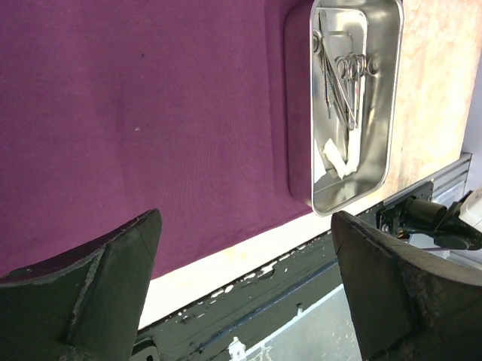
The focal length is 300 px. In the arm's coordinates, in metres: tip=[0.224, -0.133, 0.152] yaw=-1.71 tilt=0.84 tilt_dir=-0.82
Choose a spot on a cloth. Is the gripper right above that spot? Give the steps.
Cloth: at (141, 105)
Where the gripper would land: (158, 171)
Offset right in the picture: about -0.010 m
Offset up in the picture: about 0.057 m
Picture right, in the arm's axes = (cos(yaw), sin(yaw)) = (cos(-1.71), sin(-1.71)) = (-0.139, -0.990)
Picture up, in the arm's axes = (-sin(yaw), cos(yaw)) = (0.990, -0.139)
Move = offset right * picture right + offset up * picture up = -0.010 * (-0.139, -0.990) + 0.057 * (0.990, -0.139) = (0.058, 0.002) m
New position = tip + move = (0.224, -0.133) + (0.058, 0.002) = (0.282, -0.131) m
Distance to move = sqrt(0.058^2 + 0.002^2) = 0.058 m
Lined up (within 0.02 m)? 0.058 >= 0.02, so no
